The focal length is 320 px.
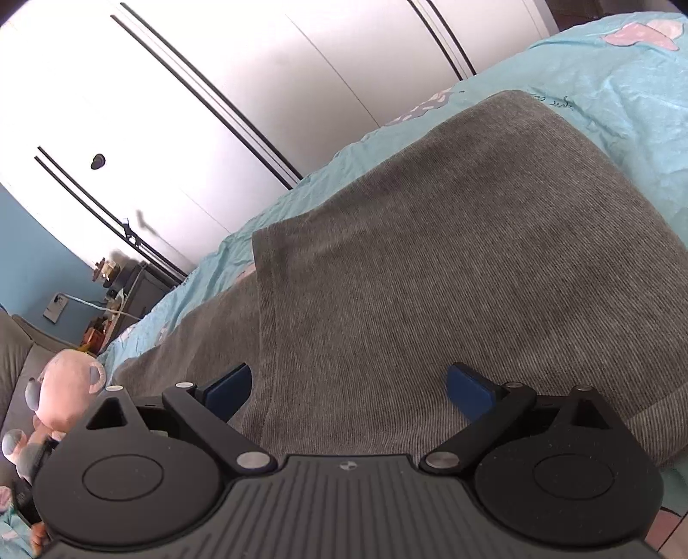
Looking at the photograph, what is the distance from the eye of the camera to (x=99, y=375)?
0.621 m

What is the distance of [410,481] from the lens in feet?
0.166

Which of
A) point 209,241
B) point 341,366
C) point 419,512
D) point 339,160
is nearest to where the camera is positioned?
point 419,512

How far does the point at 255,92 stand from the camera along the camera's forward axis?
92.9 centimetres

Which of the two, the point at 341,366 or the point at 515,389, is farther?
the point at 341,366

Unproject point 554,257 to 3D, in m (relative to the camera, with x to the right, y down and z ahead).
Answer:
(0.095, -0.016, 0.126)

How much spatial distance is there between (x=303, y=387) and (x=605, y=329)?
15.9 centimetres

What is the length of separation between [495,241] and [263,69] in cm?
109.6

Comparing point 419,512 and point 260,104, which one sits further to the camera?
point 260,104

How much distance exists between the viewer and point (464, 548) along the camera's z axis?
0.111 ft

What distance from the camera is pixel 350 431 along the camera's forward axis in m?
0.146

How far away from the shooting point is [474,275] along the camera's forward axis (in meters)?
0.152

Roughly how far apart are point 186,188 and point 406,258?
4.196ft

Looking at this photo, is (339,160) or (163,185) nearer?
(339,160)

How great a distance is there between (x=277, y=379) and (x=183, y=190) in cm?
126.6

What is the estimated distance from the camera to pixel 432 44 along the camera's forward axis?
2.676ft

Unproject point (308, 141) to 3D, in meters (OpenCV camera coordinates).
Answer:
(-0.148, -0.561, 1.084)

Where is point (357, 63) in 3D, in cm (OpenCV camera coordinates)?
(2.9, -77.2, 87.8)

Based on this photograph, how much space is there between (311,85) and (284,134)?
8.33 inches

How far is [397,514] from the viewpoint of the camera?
43 mm

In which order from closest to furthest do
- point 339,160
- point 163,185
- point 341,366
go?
point 341,366
point 339,160
point 163,185

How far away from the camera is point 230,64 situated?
33.20 inches
